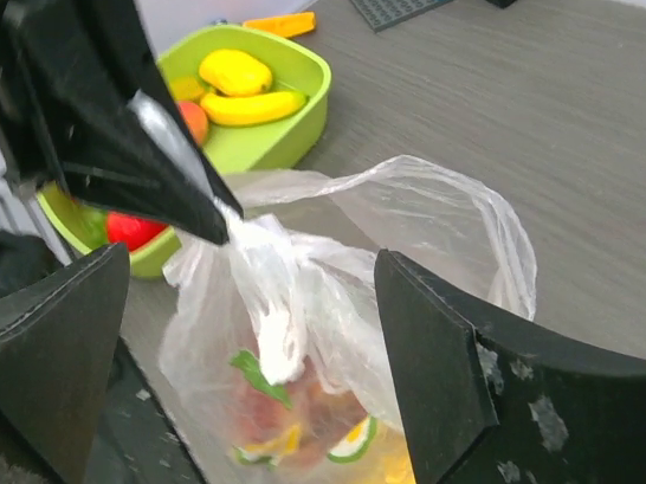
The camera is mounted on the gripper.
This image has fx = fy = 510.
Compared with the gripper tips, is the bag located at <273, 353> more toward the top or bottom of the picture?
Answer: The bag located at <273, 353> is closer to the bottom edge than the gripper tips.
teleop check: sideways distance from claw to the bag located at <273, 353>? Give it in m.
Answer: Lining my fingers up with the bag located at <273, 353> takes a sideways move of 0.011 metres to the right.
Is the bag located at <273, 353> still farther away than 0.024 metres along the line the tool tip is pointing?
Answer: no
